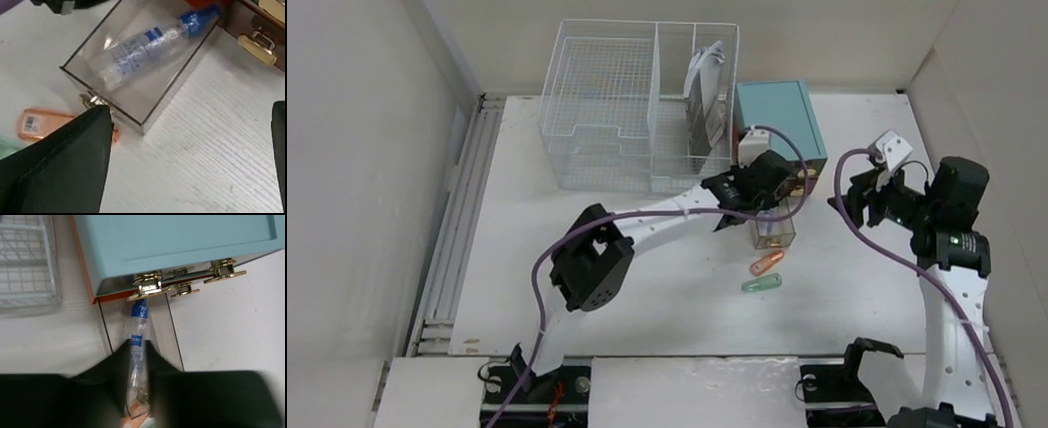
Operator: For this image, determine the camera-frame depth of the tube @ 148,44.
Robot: Approx. 40.5 cm.
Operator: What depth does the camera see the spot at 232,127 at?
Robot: Approx. 39.3 cm.
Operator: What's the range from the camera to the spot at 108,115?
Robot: Approx. 15.0 cm.
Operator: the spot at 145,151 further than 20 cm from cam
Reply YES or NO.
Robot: YES.
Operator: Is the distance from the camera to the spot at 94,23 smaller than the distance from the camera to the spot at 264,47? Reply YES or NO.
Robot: NO.
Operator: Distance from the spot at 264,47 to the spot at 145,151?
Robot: Approx. 14.0 cm.
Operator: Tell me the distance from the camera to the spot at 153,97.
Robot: Approx. 40.1 cm.
